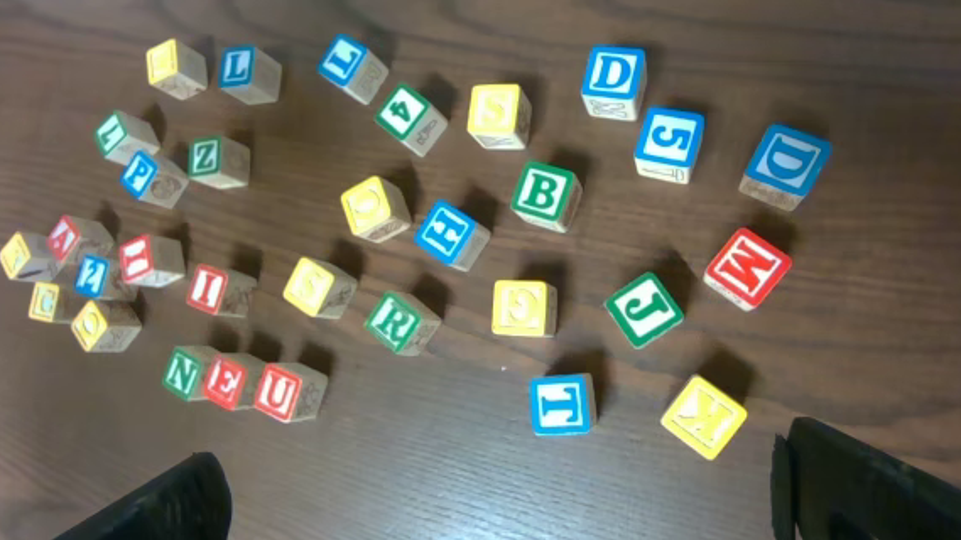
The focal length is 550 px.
In the pointing direction, the distance still to close between the jaws and the green cube at [546, 201] is 0.227 m.
In the photo, the green cube at [546, 201] is found to the right of the gripper.
I need to move sideways to line up with the yellow cube at [703, 419], and the move is 0.105 m right.
For the fingertips to be even with the yellow cube at [703, 419], the arm must advance 0.144 m.
